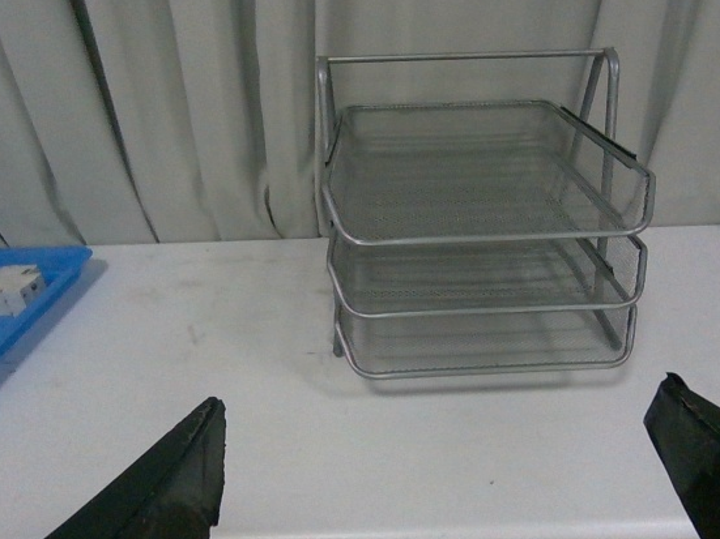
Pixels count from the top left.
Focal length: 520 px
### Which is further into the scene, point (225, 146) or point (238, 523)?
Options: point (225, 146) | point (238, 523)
point (225, 146)

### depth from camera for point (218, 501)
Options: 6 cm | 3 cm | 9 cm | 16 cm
9 cm

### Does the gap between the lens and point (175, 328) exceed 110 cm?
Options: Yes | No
No

